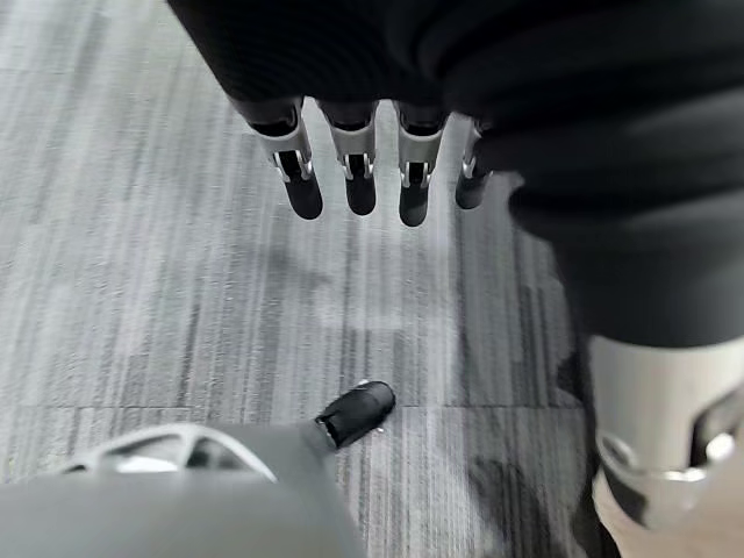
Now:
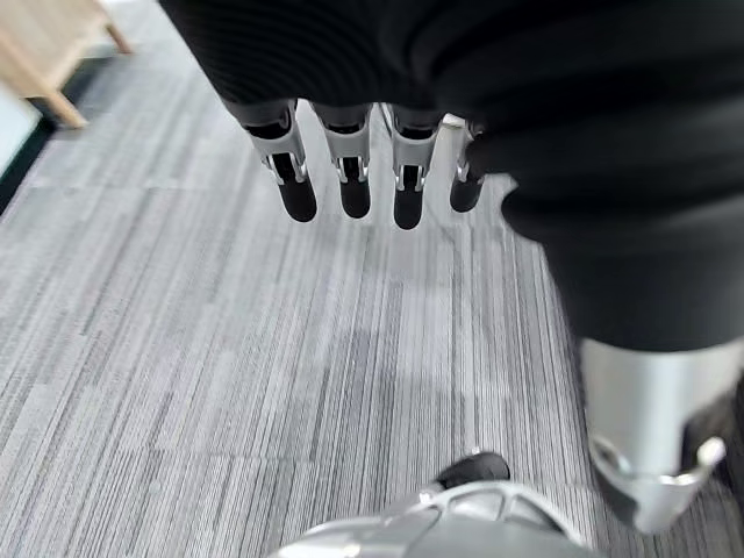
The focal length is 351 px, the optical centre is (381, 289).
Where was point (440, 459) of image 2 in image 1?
[327, 393]
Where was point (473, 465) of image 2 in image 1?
[359, 395]
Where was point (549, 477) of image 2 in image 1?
[431, 400]
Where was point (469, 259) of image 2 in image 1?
hidden
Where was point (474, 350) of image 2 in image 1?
[368, 282]
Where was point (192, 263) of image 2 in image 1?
[4, 169]
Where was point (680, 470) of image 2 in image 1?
on the gripper
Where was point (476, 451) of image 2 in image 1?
[363, 382]
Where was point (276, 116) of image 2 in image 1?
on the gripper
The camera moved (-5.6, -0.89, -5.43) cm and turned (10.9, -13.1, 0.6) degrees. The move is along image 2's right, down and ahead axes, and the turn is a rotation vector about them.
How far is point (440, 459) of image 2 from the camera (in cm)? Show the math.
In image 1: (327, 393)
Lens distortion: small
With the camera's turn undone = (327, 393) rotated by (-10.9, 13.1, -0.6) degrees = (408, 470)
Shift in x = 408 - 440 = -32 px
Pixels from centre = 408 - 381 = 27 px
Depth = (focal length · move right - pixels from centre · move ahead) / shift = (351 · (-5.6) - 27 · (-5.43)) / (-32) = (-1965.6 - (-146.61)) / (-32) = -1818.99 / (-32) = 56.8 cm
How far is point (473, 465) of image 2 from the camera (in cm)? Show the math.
In image 1: (359, 395)
Lens distortion: small
With the camera's turn undone = (359, 395) rotated by (-10.9, 13.1, -0.6) degrees = (443, 475)
Shift in x = 443 - 473 = -30 px
Pixels from centre = 443 - 381 = 62 px
Depth = (focal length · move right - pixels from centre · move ahead) / shift = (351 · (-5.6) - 62 · (-5.43)) / (-30) = (-1965.6 - (-336.66)) / (-30) = -1628.94 / (-30) = 54.3 cm
